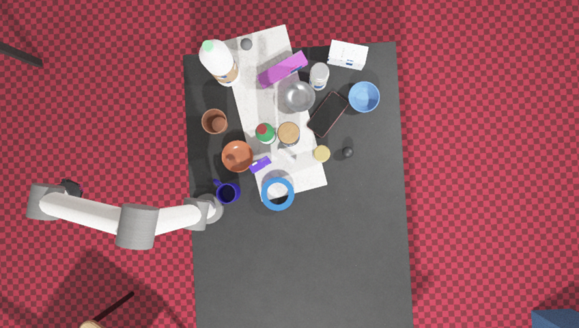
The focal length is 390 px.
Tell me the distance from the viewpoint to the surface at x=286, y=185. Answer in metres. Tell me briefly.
Roughly 1.36 m from the viewpoint.
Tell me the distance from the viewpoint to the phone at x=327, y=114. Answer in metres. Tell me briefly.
Roughly 1.38 m from the viewpoint.
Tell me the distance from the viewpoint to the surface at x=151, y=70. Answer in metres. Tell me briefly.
Roughly 2.25 m from the viewpoint.
